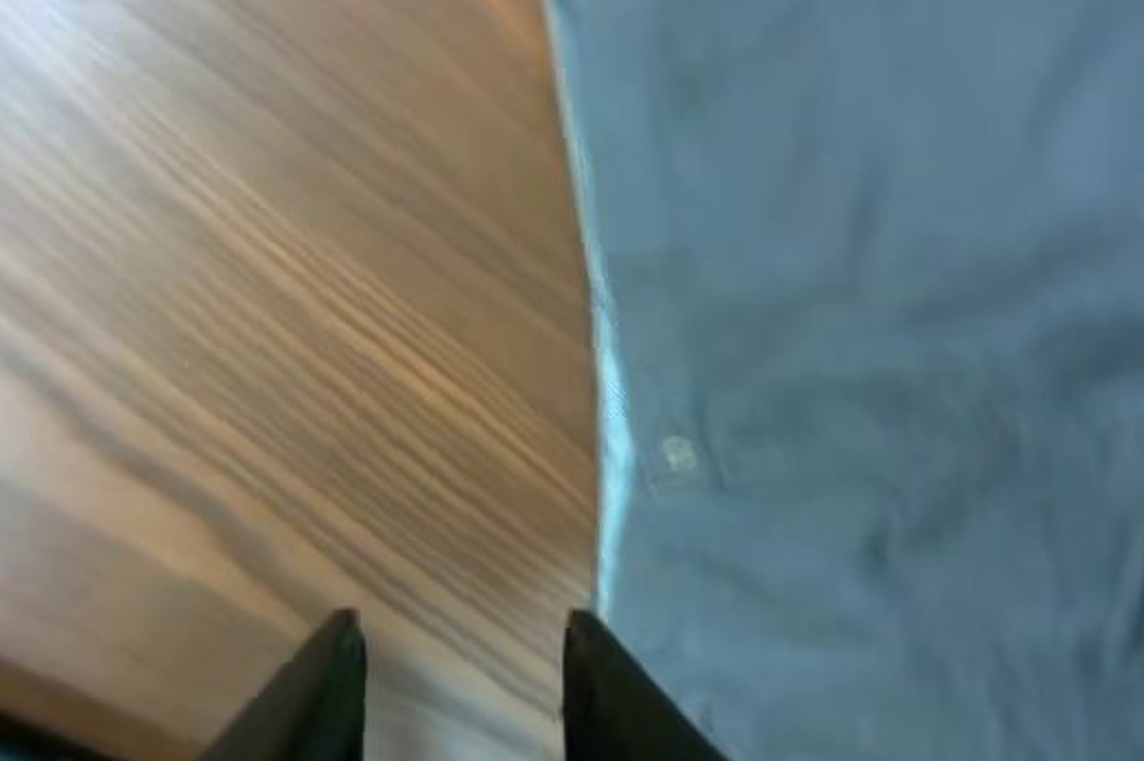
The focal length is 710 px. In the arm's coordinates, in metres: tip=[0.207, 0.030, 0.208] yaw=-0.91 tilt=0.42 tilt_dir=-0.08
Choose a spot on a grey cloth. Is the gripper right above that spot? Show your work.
Grey cloth: at (873, 162)
Spot straight below the gripper: (314, 395)
Offset right in the picture ~ 0.270 m
Offset up in the picture ~ 0.112 m
Picture right, in the arm's axes = (cos(yaw), sin(yaw)) = (cos(-0.91), sin(-0.91)) = (0.614, -0.790)
Picture up, in the arm's axes = (-sin(yaw), cos(yaw)) = (0.790, 0.614)
Move = offset right * picture right + offset up * picture up = 0.270 * (0.614, -0.790) + 0.112 * (0.790, 0.614) = (0.254, -0.145) m
Goal = tip + move = (0.207, 0.030) + (0.254, -0.145) = (0.461, -0.115) m
Length of the move = sqrt(0.254**2 + (-0.145)**2) = 0.292 m
Lined up (within 0.02 m)? 0.292 >= 0.02, so no
